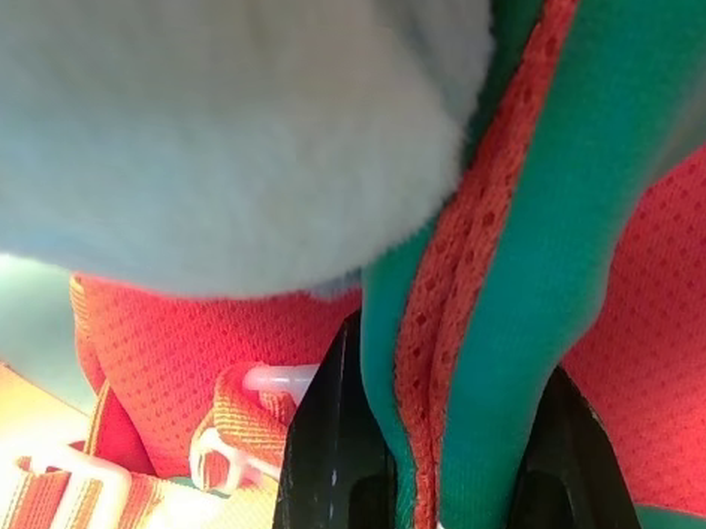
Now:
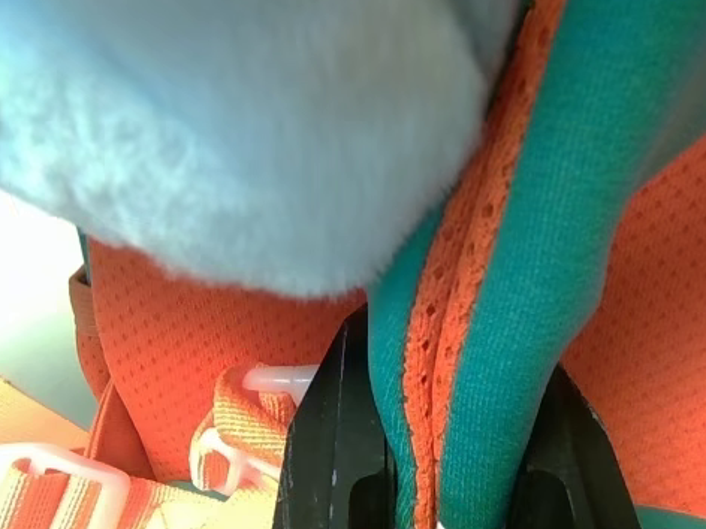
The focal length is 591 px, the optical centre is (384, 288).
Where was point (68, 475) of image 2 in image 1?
[69, 473]
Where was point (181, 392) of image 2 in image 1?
[183, 390]
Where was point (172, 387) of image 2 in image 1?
[174, 385]
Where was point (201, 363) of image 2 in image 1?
[202, 362]
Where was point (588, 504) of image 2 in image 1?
on the gripper
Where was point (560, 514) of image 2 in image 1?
on the gripper
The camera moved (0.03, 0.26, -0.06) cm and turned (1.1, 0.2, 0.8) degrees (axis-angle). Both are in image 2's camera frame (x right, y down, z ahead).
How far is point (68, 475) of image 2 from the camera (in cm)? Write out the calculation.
Same point in image 1: (69, 473)
Lens distortion: small
Corrected for the turn = (69, 473) rotated by (-1.1, -0.2, -0.8) degrees = (67, 490)
Shift in y = 490 - 475 = 15 px
Pixels from centre = 490 - 288 = 202 px
Depth = (focal length * move down - pixels from centre * move ahead) / shift = (591 * 0.26 - 202 * (-0.06)) / 15 = (153.66 - (-12.12)) / 15 = 165.78 / 15 = 11.1 cm
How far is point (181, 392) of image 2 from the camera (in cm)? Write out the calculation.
Same point in image 1: (183, 390)
Lens distortion: small
Corrected for the turn = (183, 390) rotated by (-1.1, -0.2, -0.8) degrees = (182, 405)
Shift in y = 405 - 392 = 13 px
Pixels from centre = 405 - 288 = 117 px
Depth = (focal length * move down - pixels from centre * move ahead) / shift = (591 * 0.26 - 117 * (-0.06)) / 13 = (153.66 - (-7.02)) / 13 = 160.68 / 13 = 12.4 cm
